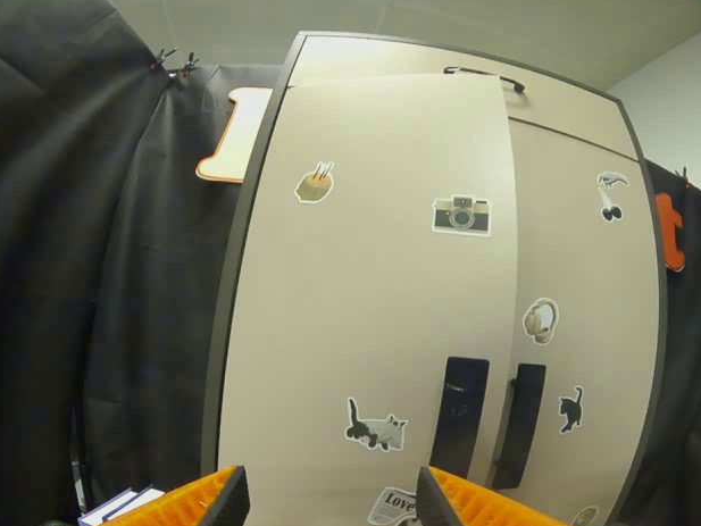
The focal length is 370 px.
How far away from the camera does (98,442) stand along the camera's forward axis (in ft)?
1.774

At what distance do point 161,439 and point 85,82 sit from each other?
0.865 m

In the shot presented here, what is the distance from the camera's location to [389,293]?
0.920 feet

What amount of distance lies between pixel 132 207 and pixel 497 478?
848mm

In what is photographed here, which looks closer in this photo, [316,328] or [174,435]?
[316,328]

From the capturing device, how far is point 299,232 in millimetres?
315

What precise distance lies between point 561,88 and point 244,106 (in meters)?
0.683

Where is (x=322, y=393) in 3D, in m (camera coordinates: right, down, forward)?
(-0.022, 0.116, 0.267)

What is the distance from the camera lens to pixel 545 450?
0.891 ft

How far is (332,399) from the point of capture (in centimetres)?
26.5

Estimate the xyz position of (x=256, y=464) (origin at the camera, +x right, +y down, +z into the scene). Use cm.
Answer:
(-8.0, 19.1, 25.5)

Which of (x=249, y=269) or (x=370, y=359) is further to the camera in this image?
(x=249, y=269)

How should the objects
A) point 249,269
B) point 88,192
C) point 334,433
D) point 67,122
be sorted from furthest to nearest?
point 88,192 → point 67,122 → point 249,269 → point 334,433

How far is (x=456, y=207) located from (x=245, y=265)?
0.190 m

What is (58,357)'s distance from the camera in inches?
19.37

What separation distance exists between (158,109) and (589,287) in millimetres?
1020

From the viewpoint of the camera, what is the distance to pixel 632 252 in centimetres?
33.2

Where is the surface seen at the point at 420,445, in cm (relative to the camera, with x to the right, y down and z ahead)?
(5.6, 15.6, 24.1)

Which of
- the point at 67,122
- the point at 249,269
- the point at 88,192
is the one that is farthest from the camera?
the point at 88,192

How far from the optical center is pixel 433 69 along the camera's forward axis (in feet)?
1.380

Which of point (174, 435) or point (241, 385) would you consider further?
point (174, 435)

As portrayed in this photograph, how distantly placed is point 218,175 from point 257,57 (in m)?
0.535

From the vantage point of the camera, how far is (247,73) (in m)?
0.841
